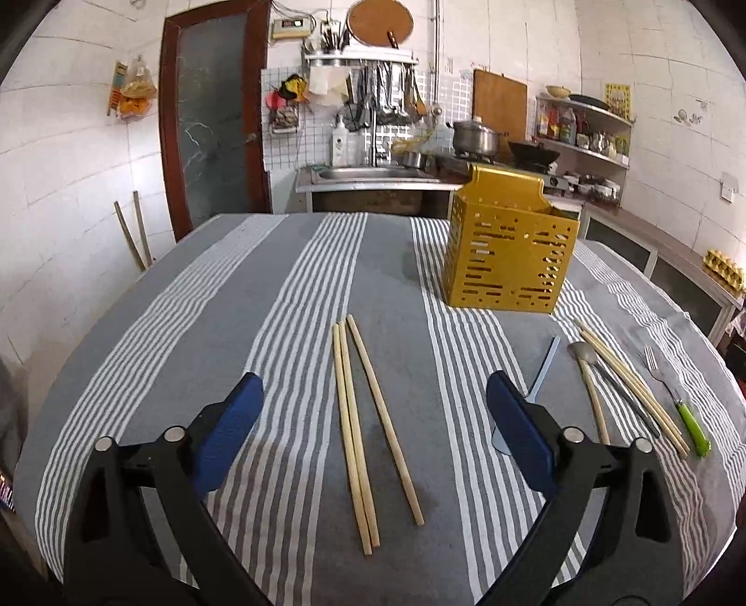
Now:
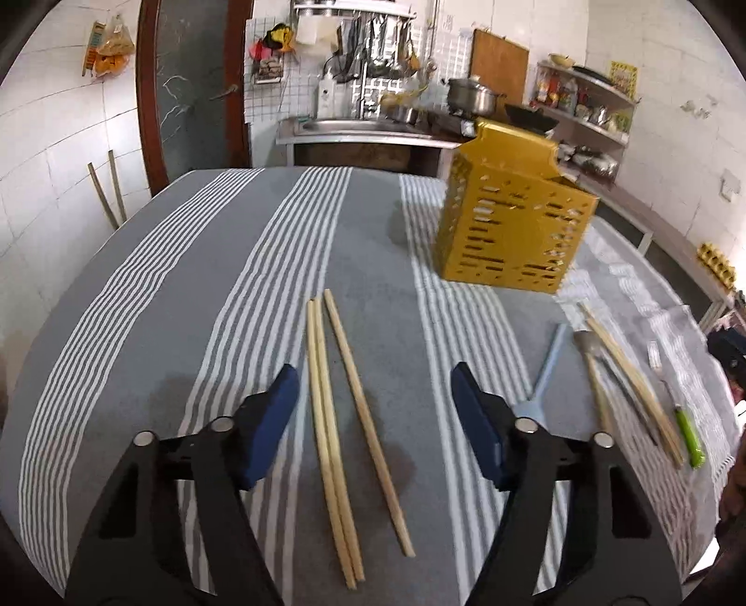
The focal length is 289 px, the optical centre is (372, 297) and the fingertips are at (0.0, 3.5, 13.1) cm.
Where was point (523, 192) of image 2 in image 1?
[512, 224]
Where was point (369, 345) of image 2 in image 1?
[386, 358]
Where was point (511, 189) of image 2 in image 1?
[502, 223]
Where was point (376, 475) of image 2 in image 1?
[393, 460]
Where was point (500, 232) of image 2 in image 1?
[496, 262]
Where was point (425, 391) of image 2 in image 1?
[434, 394]
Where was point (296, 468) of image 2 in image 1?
[324, 454]
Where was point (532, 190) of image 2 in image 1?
[520, 222]
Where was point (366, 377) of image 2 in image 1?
[384, 383]
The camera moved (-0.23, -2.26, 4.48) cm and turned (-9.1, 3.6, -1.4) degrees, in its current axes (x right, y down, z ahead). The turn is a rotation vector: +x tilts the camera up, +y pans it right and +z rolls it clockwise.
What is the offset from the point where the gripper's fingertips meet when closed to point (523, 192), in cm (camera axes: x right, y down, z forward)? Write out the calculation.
Match in image 1: (512, 224)
Lens distortion: too large to triangulate
Depth by eye ≈ 22.3 cm
Right of the camera ≈ 13.7 cm
Down from the camera ≈ -9.5 cm
From the fingertips = (right, down, depth) − fingertips = (13.7, -9.5, 22.3) − (0.0, 3.5, 13.1) = (13.7, -13.0, 9.2) cm
Would closing now pinch that exact spot? no
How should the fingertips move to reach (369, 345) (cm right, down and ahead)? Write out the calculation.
Match in image 1: (386, 358)
Lens distortion: small
Without the rotation = (386, 358) rotated by (9.1, -3.6, 1.4) degrees = (367, 311)
Parallax in y = 311 − 345 = -34 px
Pixels from centre = 311 − 297 = 14 px
Depth = (focal length × move down − pixels from centre × move ahead) ÷ parallax = (289 × (-2.26) − 14 × 4.48) ÷ (-34) = (-653.14 − 62.72) ÷ (-34) = -715.86 ÷ (-34) = 21.1 cm
Right of the camera = (x − centre x) × depth ÷ focal length = (369 − 372) × 21.1 ÷ 289 = -0.2 cm
Down from the camera = (y − centre y) × depth ÷ focal length = (345 − 297) × 21.1 ÷ 289 = 3.5 cm
From the fingertips = (right, down, depth) − fingertips = (-0.2, 3.5, 21.1) − (0.0, 3.5, 13.1) = (-0.2, 0.0, 8.0) cm
Would closing now pinch that exact spot? no
